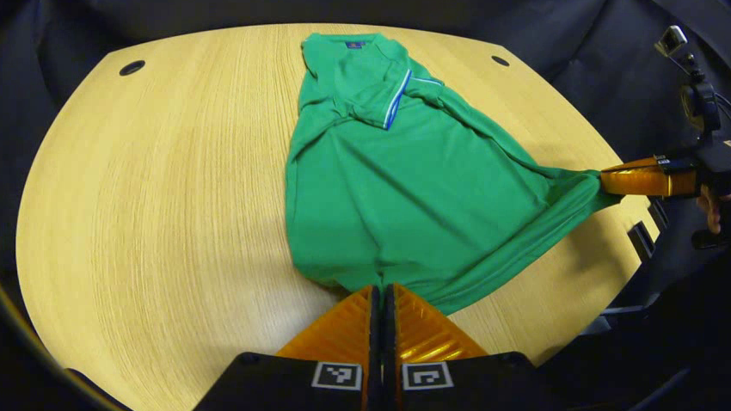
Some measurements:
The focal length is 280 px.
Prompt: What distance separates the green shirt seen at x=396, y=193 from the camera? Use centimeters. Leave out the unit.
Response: 25.3

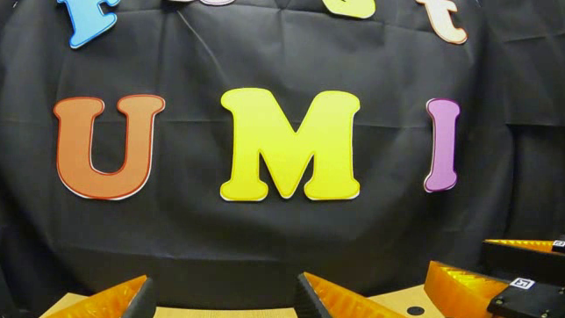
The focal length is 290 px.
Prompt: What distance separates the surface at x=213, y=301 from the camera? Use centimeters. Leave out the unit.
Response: 61.2

